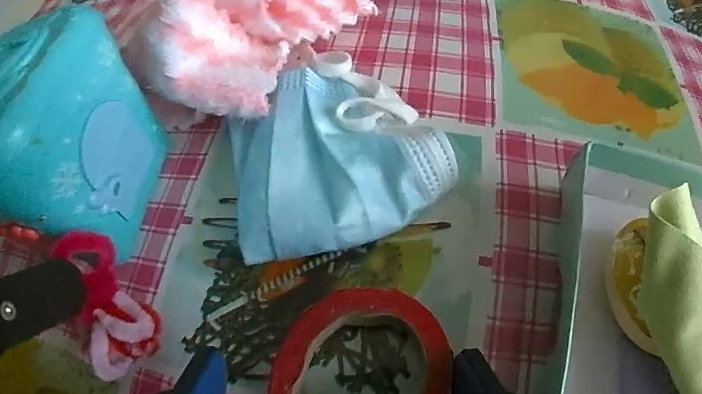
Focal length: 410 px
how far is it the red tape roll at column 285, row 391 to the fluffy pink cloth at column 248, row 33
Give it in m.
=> 0.133 meters
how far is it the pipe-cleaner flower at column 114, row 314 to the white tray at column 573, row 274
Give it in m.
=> 0.148 meters
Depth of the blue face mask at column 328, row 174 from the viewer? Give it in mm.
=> 138 millimeters
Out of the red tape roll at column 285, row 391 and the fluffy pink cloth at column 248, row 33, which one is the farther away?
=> the fluffy pink cloth
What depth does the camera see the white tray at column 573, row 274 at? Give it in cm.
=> 10.6 centimeters
